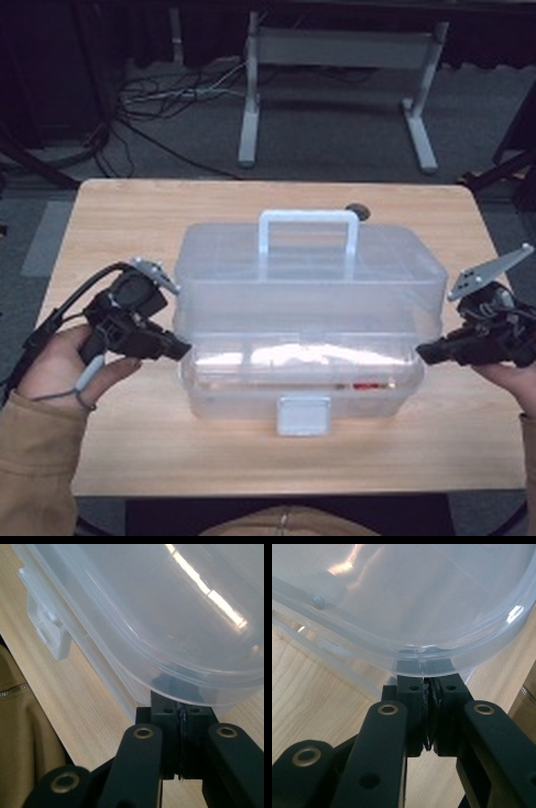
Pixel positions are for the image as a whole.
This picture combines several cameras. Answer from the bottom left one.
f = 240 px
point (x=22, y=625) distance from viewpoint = 0.317 m.
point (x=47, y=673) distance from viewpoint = 0.293 m.
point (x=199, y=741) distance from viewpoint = 0.077 m.
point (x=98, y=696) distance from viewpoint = 0.270 m.
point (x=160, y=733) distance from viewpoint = 0.069 m.
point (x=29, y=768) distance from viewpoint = 0.288 m.
